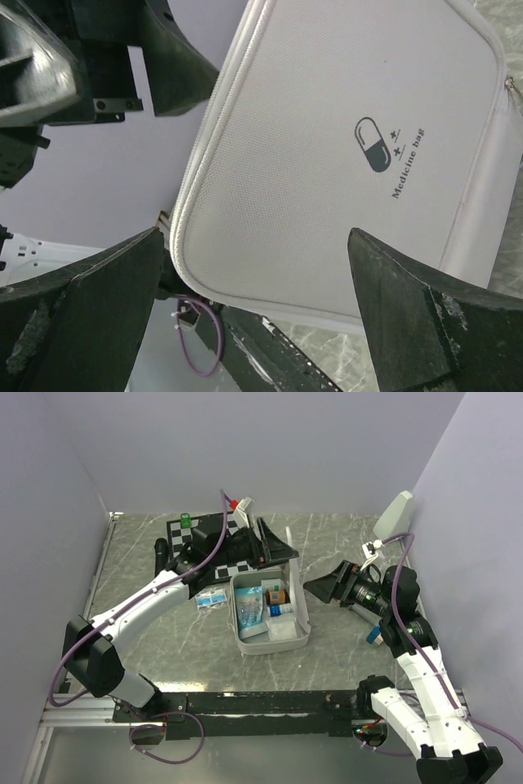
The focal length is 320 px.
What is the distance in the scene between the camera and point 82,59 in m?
0.205

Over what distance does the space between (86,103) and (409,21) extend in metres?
0.221

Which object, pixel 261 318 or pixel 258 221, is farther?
pixel 261 318

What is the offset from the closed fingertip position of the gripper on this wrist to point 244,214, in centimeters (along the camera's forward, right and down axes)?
(2.9, -0.7, -0.7)

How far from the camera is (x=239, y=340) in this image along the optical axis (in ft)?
1.770

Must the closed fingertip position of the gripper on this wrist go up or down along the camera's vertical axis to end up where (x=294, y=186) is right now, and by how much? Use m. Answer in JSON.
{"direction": "up", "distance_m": 0.024}

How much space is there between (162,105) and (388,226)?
17.6 centimetres

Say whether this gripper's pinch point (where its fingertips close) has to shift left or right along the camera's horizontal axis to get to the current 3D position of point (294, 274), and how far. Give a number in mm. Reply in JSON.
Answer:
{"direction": "right", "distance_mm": 21}

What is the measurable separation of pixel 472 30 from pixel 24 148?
377 mm

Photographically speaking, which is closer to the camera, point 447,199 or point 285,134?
point 285,134

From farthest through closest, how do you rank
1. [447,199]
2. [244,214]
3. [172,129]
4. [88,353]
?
[172,129], [447,199], [244,214], [88,353]

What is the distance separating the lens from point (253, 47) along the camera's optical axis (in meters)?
0.171

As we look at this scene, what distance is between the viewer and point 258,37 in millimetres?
172

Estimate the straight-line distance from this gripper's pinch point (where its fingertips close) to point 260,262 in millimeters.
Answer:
38

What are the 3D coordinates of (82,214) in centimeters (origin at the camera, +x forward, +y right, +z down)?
(77.0, -44.6, 5.0)

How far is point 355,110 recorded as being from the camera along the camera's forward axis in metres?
0.203

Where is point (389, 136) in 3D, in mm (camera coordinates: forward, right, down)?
(218, 83, -39)

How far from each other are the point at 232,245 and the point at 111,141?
0.696 m

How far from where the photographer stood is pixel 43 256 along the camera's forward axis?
18.34 inches

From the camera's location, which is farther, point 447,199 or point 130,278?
point 447,199

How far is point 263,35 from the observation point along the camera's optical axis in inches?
6.81

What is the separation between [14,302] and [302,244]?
14.4 cm

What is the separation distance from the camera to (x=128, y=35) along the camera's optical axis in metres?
0.218

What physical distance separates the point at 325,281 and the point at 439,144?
5.47 inches

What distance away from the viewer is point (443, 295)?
0.072m

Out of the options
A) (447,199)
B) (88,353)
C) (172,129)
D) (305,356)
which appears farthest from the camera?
(172,129)

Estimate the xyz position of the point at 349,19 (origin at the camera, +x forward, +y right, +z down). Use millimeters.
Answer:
(196, 50, -108)
